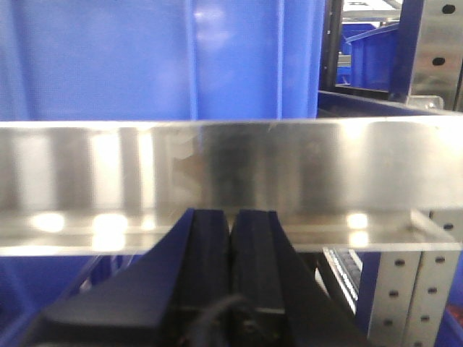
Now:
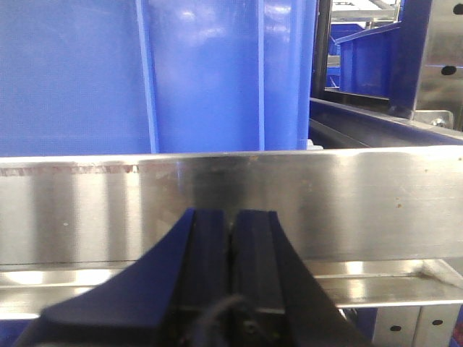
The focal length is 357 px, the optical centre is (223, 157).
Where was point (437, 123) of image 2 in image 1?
[429, 107]
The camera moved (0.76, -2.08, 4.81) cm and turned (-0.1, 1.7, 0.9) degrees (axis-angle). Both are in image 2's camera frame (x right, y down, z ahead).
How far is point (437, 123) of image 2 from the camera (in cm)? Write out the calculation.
Same point in image 1: (429, 107)
Lens distortion: small
Without the rotation = (429, 107) rotated by (0.1, -1.7, -0.9) degrees = (414, 104)
Disparity in x = 414 − 437 = -23 px
Pixels from centre = 414 − 223 = 191 px
Depth = (focal length × move right − pixels from centre × move ahead) / disparity = (357 × 0.76 − 191 × 4.81) / (-23) = (271.32 − 918.71) / (-23) = -647.39 / (-23) = 28.1 cm
